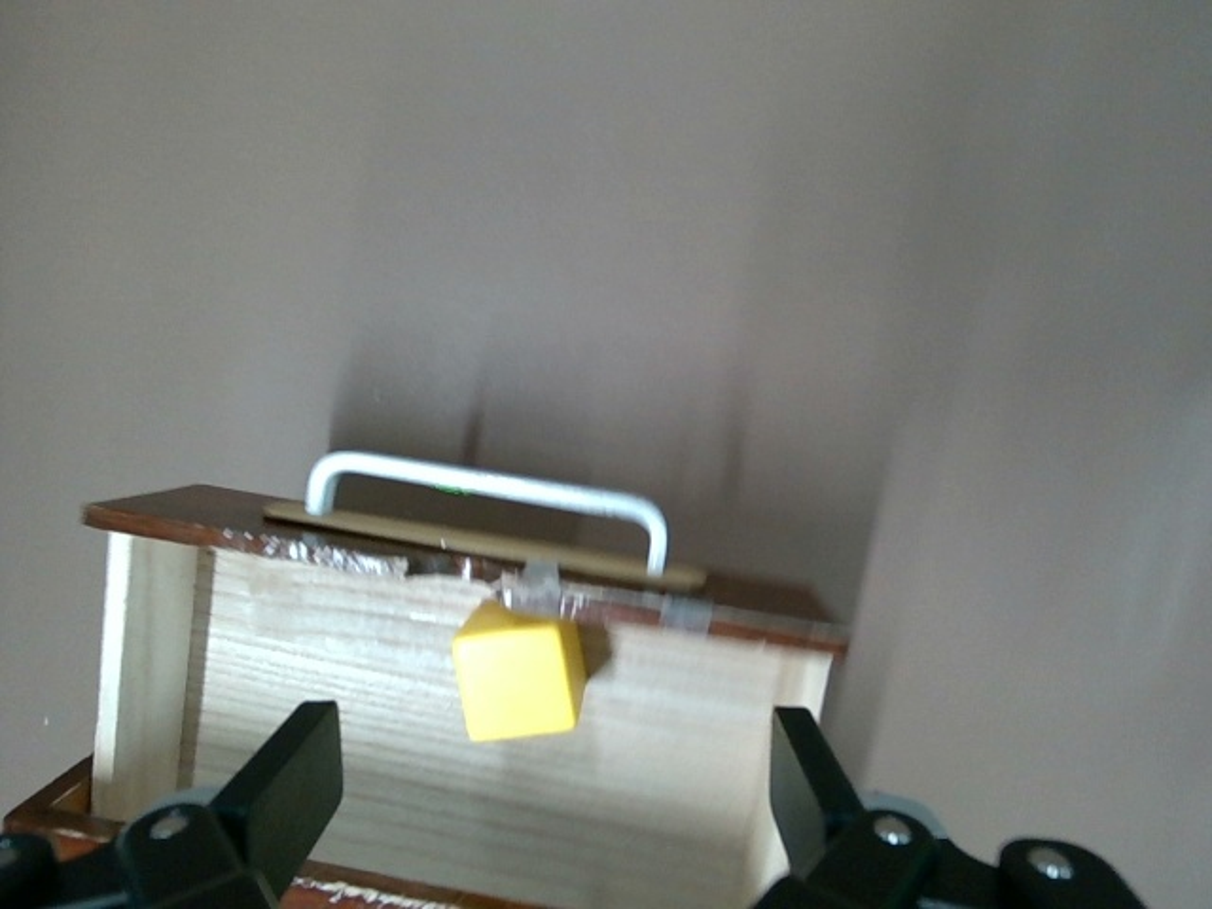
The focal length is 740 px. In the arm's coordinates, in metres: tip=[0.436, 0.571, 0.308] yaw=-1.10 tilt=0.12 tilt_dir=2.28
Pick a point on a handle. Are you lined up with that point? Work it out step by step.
Handle: at (565, 497)
Where the gripper would land: (645, 478)
Gap right in the picture ≈ -0.027 m
Gap up in the picture ≈ 0.018 m (measured in the arm's xy plane; from this camera angle, the point appears below the landing spot)
Picture right, in the arm's axes = (cos(yaw), sin(yaw)) = (cos(-1.10), sin(-1.10)) = (0.454, -0.891)
Picture up, in the arm's axes = (-sin(yaw), cos(yaw)) = (0.891, 0.454)
Move = gap right · picture right + gap up · picture up = -0.027 · (0.454, -0.891) + 0.018 · (0.891, 0.454) = (0.004, 0.032) m
Goal = tip + move = (0.436, 0.571) + (0.004, 0.032) = (0.440, 0.603) m
Distance to move = √(0.004² + 0.032²) = 0.032 m
Lined up (within 0.02 m)? 0.032 ≥ 0.02, so no
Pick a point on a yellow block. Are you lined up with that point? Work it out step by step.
Yellow block: at (519, 663)
Where the gripper would land: (645, 478)
Gap right in the picture ≈ -0.046 m
Gap up in the picture ≈ -0.054 m
Picture right, in the arm's axes = (cos(yaw), sin(yaw)) = (cos(-1.10), sin(-1.10)) = (0.454, -0.891)
Picture up, in the arm's axes = (-sin(yaw), cos(yaw)) = (0.891, 0.454)
Move = gap right · picture right + gap up · picture up = -0.046 · (0.454, -0.891) + (-0.054) · (0.891, 0.454) = (-0.069, 0.016) m
Goal = tip + move = (0.436, 0.571) + (-0.069, 0.016) = (0.367, 0.587) m
Distance to move = √((-0.069)² + 0.016²) = 0.071 m
Lined up (within 0.02 m)? 0.071 ≥ 0.02, so no
